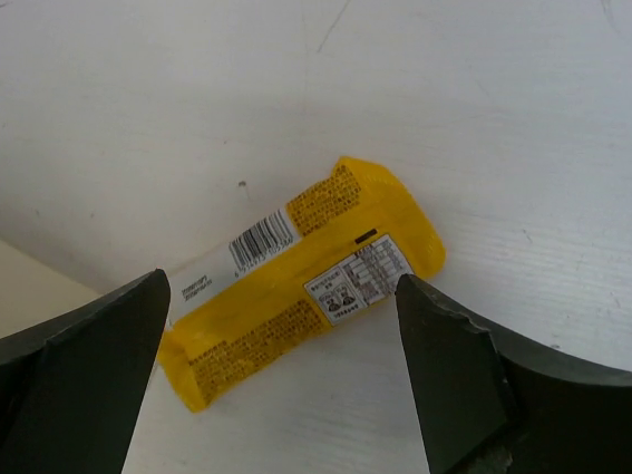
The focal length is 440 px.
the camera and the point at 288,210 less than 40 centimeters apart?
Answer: yes
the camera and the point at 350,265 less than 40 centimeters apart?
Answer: yes
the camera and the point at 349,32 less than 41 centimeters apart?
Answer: yes
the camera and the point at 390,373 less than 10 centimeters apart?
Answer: no
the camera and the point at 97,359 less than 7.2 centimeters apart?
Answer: no
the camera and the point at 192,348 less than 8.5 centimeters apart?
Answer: no
